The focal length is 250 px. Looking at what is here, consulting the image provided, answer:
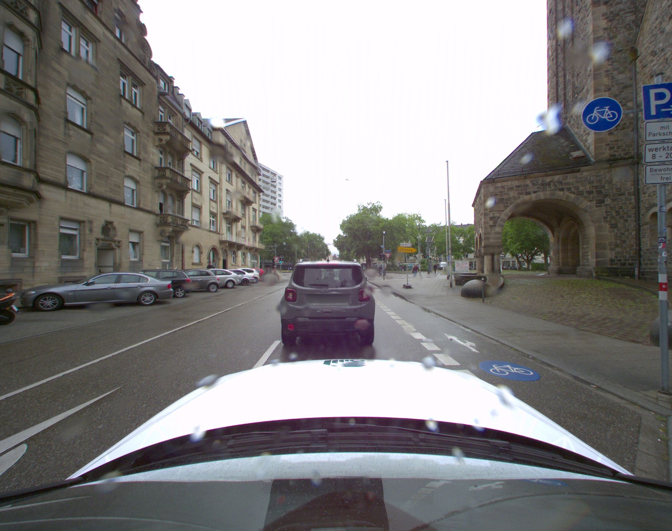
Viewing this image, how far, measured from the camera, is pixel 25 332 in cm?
647

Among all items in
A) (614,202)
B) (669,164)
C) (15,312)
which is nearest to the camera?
(669,164)

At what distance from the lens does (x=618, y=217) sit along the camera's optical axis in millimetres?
13614

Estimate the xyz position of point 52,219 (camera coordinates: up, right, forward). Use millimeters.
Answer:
(2208, -14488, 12649)

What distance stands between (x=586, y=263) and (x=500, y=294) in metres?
8.67

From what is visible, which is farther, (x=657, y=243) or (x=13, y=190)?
(x=657, y=243)

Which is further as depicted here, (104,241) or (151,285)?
(104,241)

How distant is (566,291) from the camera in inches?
419

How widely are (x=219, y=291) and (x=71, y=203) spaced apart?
28.8ft

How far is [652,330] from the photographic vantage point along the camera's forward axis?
4.61 metres

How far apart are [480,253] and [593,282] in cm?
696

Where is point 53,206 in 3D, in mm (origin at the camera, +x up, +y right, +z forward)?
(2852, -14431, 12609)

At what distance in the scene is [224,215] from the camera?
31.5 m

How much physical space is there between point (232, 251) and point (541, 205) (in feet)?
109

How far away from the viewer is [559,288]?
456 inches

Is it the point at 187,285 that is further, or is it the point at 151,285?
the point at 187,285

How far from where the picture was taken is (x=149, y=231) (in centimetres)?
1910

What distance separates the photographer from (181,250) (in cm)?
2301

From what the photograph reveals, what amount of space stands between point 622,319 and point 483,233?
1095cm

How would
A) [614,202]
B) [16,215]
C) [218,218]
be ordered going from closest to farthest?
[16,215] < [614,202] < [218,218]

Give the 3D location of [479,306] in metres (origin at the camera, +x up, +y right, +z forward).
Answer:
(-1.50, 4.94, 8.93)

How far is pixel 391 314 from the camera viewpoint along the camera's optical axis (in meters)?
8.07

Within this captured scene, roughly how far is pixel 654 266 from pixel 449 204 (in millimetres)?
9851
